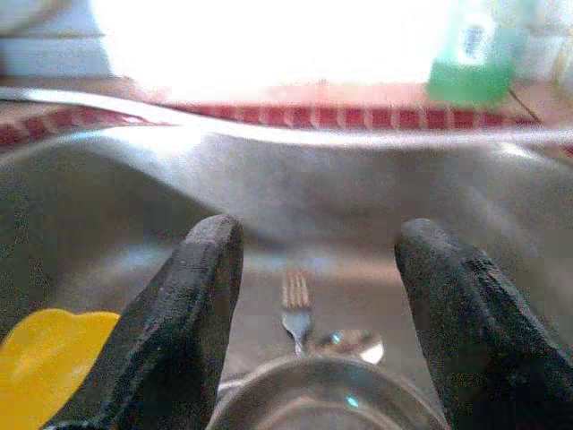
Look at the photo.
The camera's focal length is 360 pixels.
Input: From the camera's point of view, is pixel (197, 127) or pixel (133, 32) farther away?
Output: Pixel (133, 32).
Input: What is the distance between the camera and the fork near (294, 304)?
Output: I'd say 31.2 cm.
Input: Could you estimate how far pixel (328, 366) is from the camera?
Output: The depth is 25.5 cm.
Input: Find the depth of pixel (555, 107).
Output: The depth is 26.3 cm.
Input: How far does pixel (313, 254) lie from the point of view of this shot?
Output: I'd estimate 32.7 cm.
Input: Is pixel (33, 326) in excess of 44 cm from the lens?
Output: no
Input: What's the distance from my viewpoint to pixel (104, 100)?
Output: Depth: 27.7 cm.
Input: What's the spatial distance between pixel (555, 107) and the fork near (294, 304)?
Output: About 25.5 cm apart.
